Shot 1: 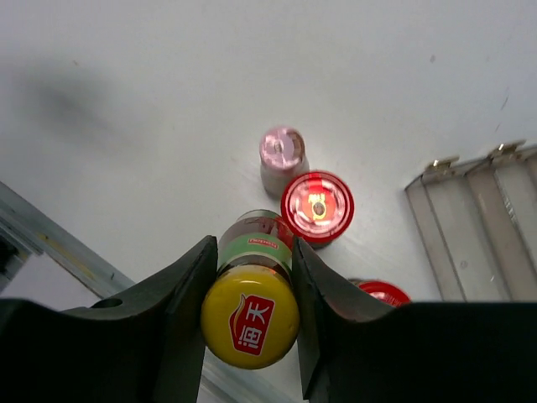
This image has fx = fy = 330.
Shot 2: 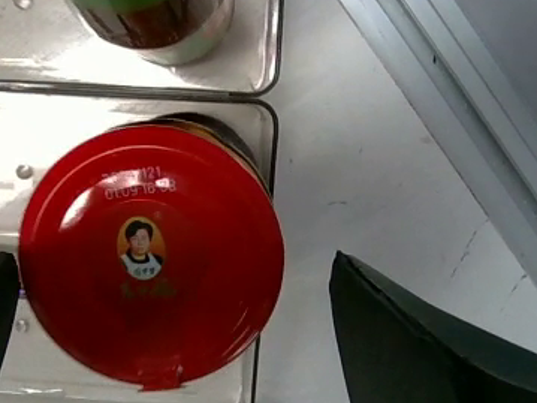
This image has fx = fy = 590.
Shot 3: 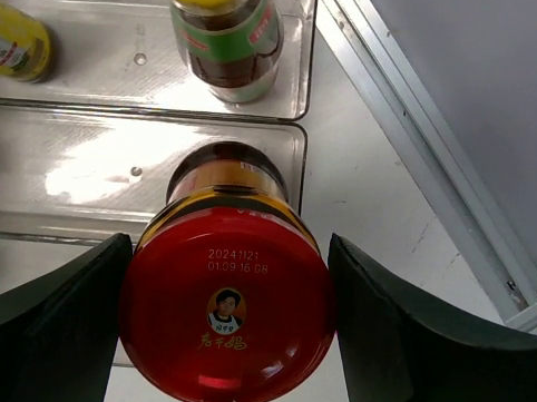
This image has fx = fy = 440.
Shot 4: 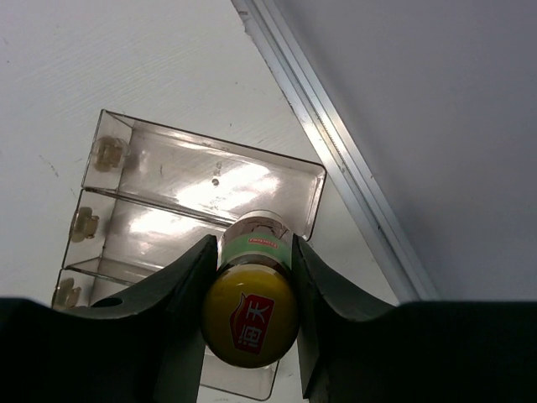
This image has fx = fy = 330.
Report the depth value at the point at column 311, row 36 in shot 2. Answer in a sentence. The camera sees the point at column 311, row 36 in shot 2 at a depth of 10.6 in.
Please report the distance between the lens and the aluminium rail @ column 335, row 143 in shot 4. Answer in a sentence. From the look of it, the aluminium rail @ column 335, row 143 in shot 4 is 15.5 in from the camera.
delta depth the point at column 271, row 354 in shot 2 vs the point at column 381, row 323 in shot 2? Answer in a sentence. The front-to-back separation from the point at column 381, row 323 in shot 2 back to the point at column 271, row 354 in shot 2 is 7.0 in.
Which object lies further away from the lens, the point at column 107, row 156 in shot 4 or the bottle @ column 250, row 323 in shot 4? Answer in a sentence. Of the two, the point at column 107, row 156 in shot 4 and the bottle @ column 250, row 323 in shot 4, the farther is the point at column 107, row 156 in shot 4.
